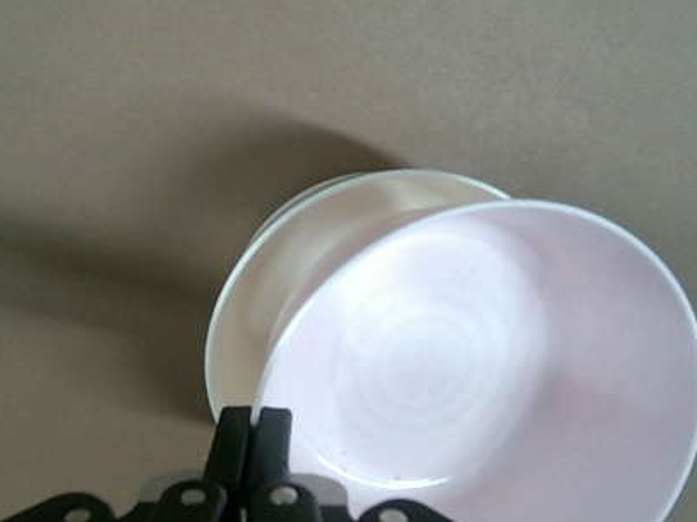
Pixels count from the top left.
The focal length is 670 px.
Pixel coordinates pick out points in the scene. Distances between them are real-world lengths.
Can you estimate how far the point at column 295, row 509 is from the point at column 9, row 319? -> Approximately 14.7cm
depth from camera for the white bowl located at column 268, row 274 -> Approximately 22.4cm
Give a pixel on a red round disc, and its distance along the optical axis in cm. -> No red round disc in view
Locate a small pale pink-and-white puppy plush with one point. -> No small pale pink-and-white puppy plush in view
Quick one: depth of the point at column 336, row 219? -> Approximately 22.3cm
